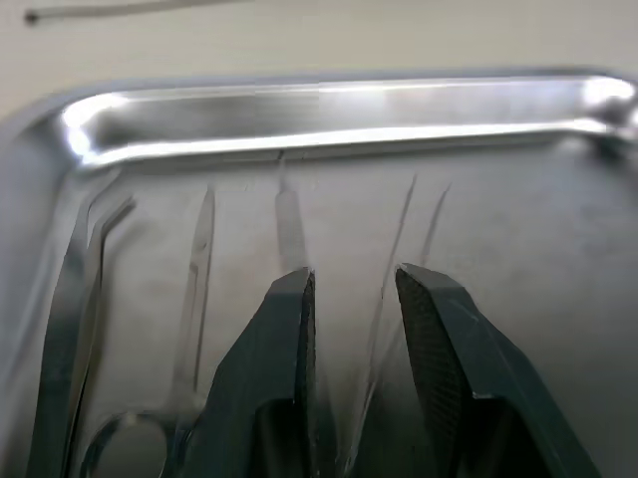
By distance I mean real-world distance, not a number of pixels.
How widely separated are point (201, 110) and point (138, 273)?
0.249ft

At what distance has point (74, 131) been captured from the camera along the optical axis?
5.65 inches

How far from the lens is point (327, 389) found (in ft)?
0.314

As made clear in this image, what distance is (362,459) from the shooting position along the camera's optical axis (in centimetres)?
8.6

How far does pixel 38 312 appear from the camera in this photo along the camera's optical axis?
0.101 m

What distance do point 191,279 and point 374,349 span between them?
0.056 metres

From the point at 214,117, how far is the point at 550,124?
141 mm

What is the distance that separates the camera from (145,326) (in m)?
0.105

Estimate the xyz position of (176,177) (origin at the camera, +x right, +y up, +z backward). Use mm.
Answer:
(-51, 21, -141)

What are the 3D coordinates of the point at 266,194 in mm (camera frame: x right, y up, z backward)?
(-19, 15, -140)

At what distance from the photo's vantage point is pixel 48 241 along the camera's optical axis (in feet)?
0.383

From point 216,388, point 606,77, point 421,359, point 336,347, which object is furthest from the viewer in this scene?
point 606,77

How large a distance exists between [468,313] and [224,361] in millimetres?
43

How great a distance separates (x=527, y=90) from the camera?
0.172m

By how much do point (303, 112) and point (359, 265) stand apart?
0.077 m

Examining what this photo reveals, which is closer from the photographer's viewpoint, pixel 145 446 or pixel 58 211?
pixel 145 446

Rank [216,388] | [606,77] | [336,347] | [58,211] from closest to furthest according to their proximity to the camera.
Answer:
1. [216,388]
2. [336,347]
3. [58,211]
4. [606,77]

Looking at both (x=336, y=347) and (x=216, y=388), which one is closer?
(x=216, y=388)

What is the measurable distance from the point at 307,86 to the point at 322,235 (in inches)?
2.65

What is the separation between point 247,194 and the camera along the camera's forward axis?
139 mm

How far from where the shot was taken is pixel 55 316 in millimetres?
102

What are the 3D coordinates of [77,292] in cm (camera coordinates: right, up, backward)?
(-6.7, -1.5, -10.8)
